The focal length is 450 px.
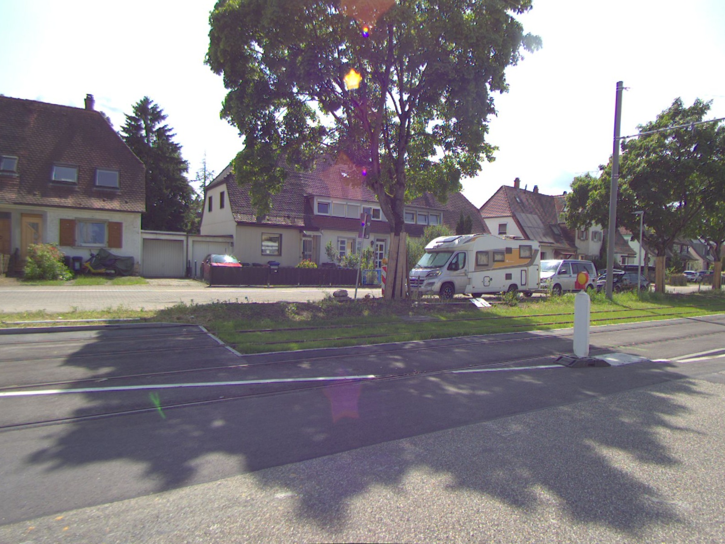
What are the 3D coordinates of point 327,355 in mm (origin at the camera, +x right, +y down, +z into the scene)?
(-581, 1349, 7508)

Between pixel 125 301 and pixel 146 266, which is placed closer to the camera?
pixel 125 301

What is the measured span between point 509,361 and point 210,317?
701cm

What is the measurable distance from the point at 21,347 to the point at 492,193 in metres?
45.4

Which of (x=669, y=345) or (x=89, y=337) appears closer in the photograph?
(x=89, y=337)

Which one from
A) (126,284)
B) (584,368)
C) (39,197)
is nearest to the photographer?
(584,368)

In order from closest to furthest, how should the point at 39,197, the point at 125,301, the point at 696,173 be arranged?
the point at 125,301, the point at 39,197, the point at 696,173

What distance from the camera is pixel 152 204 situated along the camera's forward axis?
202 ft

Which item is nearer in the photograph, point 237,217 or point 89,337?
point 89,337

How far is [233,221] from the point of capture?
2732cm

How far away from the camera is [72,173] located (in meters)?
24.1

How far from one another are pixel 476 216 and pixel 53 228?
31.9 meters

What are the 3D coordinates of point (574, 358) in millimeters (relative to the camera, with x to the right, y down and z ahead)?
(3545, 1391, 7465)

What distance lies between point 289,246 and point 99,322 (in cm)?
2037

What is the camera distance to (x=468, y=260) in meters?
18.9

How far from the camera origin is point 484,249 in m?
19.3

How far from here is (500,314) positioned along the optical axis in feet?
47.1

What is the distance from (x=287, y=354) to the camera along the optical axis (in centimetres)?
746

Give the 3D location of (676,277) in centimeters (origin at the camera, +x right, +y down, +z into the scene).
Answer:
(3542, 61, 5041)

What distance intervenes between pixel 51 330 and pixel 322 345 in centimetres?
528

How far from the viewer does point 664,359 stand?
26.2 feet

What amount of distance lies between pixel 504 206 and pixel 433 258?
95.7 feet

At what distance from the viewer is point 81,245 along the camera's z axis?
23441 millimetres
